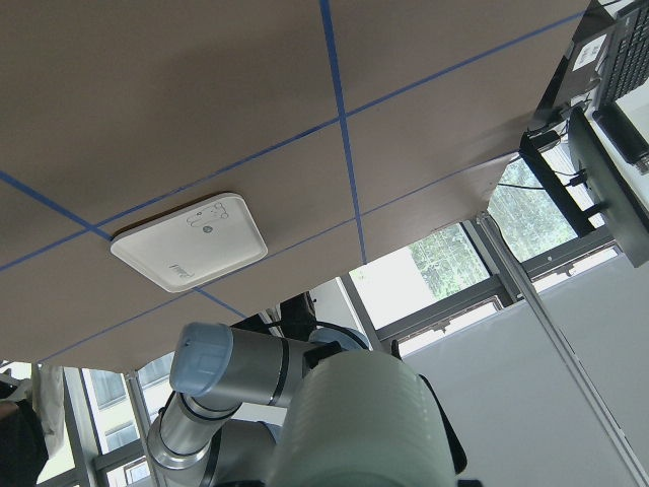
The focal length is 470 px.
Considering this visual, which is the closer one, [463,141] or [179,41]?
[179,41]

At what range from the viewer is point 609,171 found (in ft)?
2.920

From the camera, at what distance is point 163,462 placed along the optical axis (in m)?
0.646

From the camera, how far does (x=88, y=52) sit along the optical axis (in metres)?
0.431

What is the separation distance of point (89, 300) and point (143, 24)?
0.621 meters

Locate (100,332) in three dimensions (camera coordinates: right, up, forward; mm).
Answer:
(-502, -195, 1057)

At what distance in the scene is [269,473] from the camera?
15.1cm

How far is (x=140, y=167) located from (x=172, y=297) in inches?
19.68

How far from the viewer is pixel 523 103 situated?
2.931 feet

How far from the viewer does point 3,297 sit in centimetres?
75.4

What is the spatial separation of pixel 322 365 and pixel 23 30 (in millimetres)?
391

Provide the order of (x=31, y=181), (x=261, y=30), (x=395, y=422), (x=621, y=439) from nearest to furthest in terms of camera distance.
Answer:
1. (x=395, y=422)
2. (x=261, y=30)
3. (x=31, y=181)
4. (x=621, y=439)

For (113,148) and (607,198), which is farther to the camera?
(607,198)

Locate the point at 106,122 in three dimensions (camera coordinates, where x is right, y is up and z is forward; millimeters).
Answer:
(-238, 135, 514)

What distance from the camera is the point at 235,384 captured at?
19.33 inches

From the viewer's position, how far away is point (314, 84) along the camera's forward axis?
0.599m

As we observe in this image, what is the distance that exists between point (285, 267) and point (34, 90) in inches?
30.28

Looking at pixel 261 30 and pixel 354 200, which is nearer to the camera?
pixel 261 30

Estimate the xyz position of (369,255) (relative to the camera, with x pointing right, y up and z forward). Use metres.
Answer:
(0.131, -0.028, 1.365)

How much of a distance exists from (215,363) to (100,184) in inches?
11.51

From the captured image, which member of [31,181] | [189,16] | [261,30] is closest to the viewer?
[189,16]

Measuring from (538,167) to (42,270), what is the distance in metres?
1.101

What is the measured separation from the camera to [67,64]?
0.432 m
